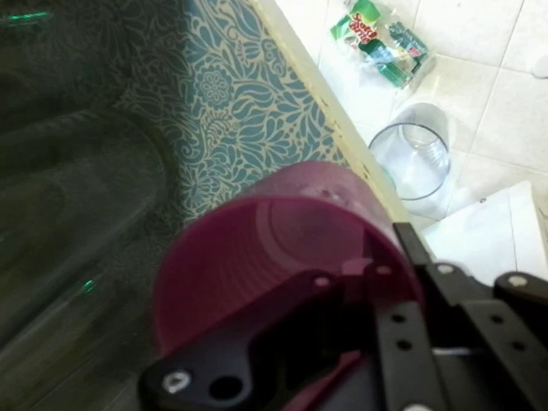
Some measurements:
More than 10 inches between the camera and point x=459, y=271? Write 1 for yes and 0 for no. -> 0
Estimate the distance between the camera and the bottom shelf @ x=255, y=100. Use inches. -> Roughly 9.2 inches.
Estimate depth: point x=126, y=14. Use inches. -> Roughly 9.6 inches.
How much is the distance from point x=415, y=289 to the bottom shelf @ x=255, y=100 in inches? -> Roughly 5.8 inches.
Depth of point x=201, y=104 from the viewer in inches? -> Roughly 9.8 inches.
